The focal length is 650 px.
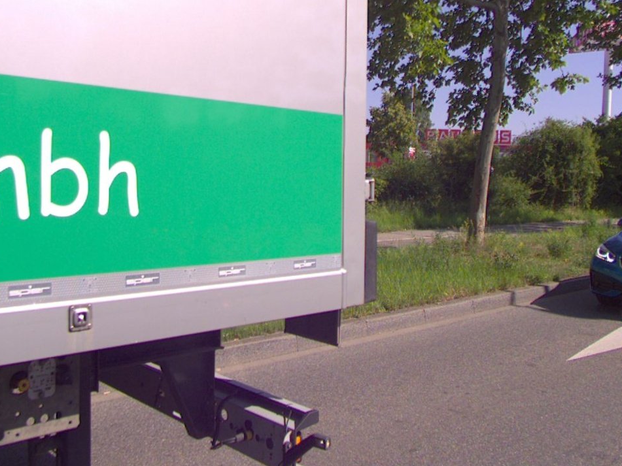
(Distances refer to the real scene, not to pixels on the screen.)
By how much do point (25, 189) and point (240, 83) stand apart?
665 mm

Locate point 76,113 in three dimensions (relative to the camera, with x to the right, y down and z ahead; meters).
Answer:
(-0.54, -0.27, 1.43)

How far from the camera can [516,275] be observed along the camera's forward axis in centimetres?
934

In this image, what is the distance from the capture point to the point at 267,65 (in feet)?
6.72

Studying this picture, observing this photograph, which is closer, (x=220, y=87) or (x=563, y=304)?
(x=220, y=87)

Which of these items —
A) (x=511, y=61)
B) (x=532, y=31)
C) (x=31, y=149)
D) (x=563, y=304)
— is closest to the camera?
(x=31, y=149)

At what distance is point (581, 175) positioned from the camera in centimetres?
2896

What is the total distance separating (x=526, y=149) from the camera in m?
30.4

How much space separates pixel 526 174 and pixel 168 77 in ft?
99.7

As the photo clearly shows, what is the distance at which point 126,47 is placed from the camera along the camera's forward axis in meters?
1.49

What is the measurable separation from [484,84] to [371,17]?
12536mm

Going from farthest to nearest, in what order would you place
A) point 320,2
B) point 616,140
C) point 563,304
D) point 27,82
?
1. point 616,140
2. point 563,304
3. point 320,2
4. point 27,82

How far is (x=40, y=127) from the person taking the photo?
1.36 metres

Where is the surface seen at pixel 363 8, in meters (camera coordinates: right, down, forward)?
(0.18, -0.78, 2.33)

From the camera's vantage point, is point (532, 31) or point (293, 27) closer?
point (293, 27)

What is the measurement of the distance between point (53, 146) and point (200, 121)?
545 millimetres

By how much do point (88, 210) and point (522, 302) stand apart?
7778mm

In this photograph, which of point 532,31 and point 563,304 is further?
point 532,31

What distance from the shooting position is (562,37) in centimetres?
1282

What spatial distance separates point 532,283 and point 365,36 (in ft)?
25.6

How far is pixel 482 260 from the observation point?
10.1 m

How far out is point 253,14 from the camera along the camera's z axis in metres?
2.00

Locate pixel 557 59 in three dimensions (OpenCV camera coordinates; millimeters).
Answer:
(5091, -3542, 14221)
